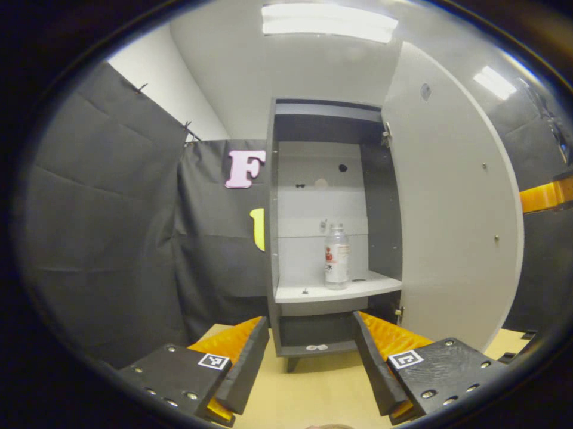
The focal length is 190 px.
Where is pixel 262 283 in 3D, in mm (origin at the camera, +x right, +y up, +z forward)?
(-156, -491, 1126)

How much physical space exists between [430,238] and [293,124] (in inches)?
25.05

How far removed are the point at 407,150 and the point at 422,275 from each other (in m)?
0.402

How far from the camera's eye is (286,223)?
81.0cm

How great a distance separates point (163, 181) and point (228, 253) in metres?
0.731

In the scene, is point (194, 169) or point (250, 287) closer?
point (250, 287)

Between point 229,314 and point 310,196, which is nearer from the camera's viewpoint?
point 310,196

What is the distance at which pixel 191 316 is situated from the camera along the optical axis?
1.011 meters

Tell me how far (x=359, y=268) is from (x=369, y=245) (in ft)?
0.405

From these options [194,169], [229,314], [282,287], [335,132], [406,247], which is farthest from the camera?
[194,169]

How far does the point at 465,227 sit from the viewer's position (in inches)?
9.81

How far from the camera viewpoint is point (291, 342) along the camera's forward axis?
502mm

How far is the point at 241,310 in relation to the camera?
3.492ft

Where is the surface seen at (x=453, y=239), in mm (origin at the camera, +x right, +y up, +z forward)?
(347, -59, 281)

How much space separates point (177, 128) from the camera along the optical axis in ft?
4.198

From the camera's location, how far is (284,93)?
2.447 meters

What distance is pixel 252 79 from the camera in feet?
7.073

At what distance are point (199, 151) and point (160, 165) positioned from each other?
42.1cm

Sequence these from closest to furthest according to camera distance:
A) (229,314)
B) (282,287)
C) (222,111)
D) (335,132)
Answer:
(282,287) → (335,132) → (229,314) → (222,111)

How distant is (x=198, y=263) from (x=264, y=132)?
3.392 meters

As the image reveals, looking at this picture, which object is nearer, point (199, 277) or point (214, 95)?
point (199, 277)

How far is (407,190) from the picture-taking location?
470 mm

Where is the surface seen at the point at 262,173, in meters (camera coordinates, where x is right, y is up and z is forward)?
(-0.191, 0.372, 1.475)
